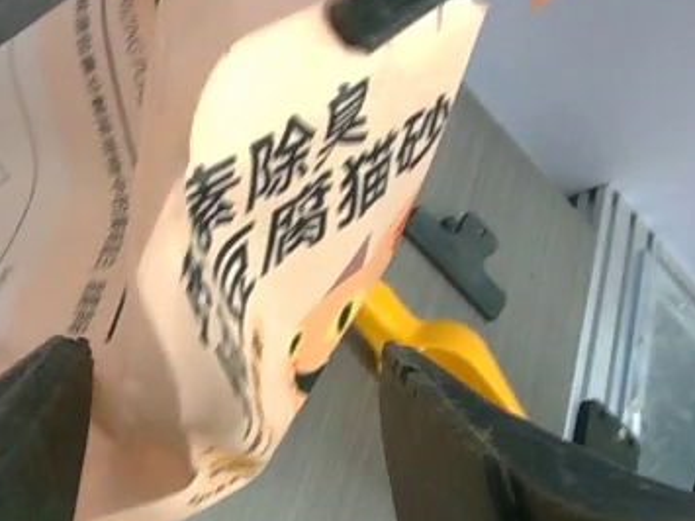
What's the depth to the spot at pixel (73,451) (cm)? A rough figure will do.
The depth is 12cm.
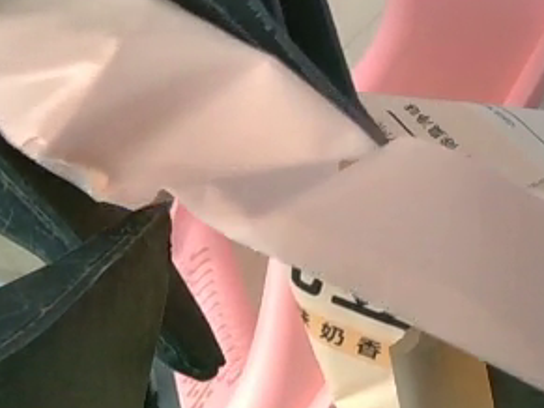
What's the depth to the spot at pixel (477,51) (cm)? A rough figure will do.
The depth is 30cm.
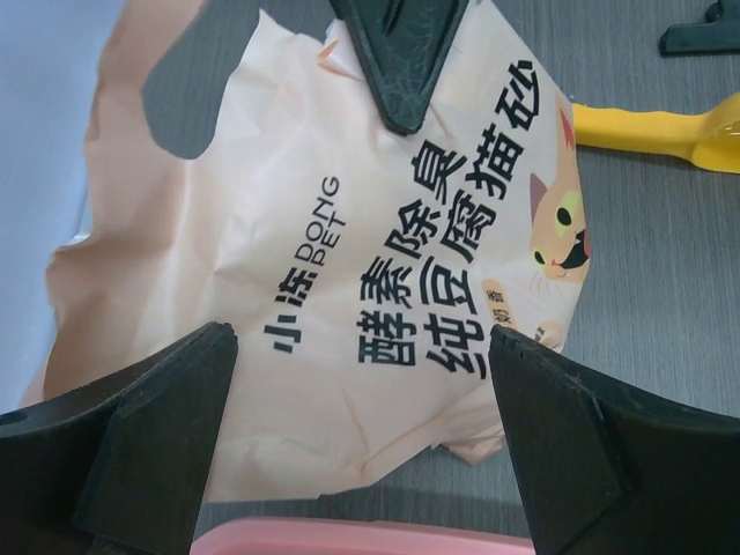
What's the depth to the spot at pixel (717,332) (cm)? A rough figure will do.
The depth is 31cm.
